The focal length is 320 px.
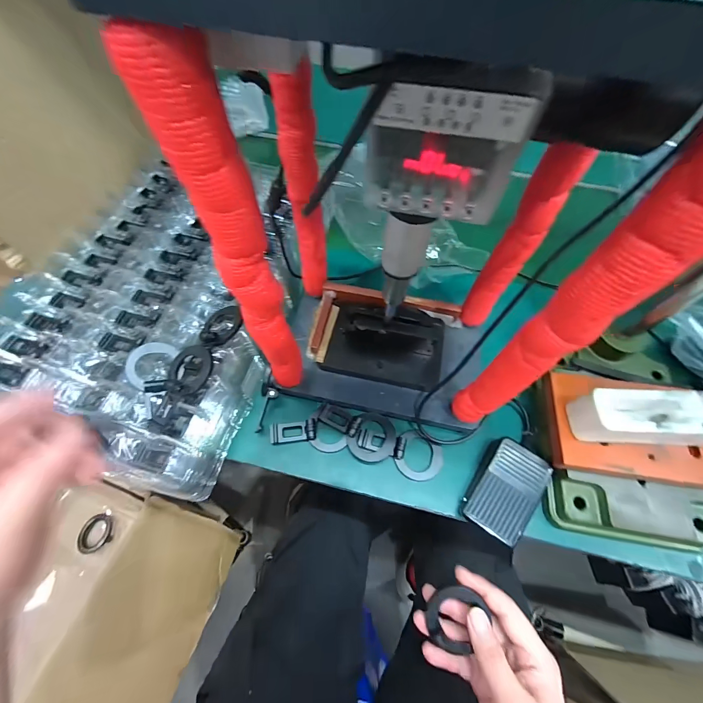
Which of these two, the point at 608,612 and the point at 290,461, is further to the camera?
the point at 608,612

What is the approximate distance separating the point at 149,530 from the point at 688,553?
68.2 centimetres

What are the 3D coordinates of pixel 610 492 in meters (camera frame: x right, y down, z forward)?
(0.265, 0.144, 0.333)

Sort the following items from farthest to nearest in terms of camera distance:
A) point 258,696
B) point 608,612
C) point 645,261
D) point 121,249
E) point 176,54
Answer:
point 608,612, point 121,249, point 258,696, point 645,261, point 176,54

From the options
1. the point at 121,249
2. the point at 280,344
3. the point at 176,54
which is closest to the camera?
the point at 176,54

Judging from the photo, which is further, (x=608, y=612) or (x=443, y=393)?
(x=608, y=612)

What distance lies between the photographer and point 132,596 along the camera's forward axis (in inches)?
18.19

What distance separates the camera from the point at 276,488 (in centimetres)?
101.0

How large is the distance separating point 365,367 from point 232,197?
12.06 inches

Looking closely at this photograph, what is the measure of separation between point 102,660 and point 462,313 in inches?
25.54

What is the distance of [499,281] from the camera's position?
0.353 metres

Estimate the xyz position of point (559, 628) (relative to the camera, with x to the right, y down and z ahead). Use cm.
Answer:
(45.4, 60.3, 70.8)

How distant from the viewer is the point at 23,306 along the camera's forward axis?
40.9cm

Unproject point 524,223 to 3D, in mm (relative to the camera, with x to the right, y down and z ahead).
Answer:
(152, -113, 285)

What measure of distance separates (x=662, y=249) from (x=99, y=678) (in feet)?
2.305

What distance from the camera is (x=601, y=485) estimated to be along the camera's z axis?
0.339 meters

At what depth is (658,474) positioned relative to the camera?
1.235 ft

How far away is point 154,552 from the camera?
49.4cm

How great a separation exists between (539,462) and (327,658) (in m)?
0.363

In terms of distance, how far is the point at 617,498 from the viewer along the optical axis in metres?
0.330

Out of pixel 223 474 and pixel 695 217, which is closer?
pixel 695 217

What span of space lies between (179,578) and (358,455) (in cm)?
38.5

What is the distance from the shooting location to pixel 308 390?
15.86 inches
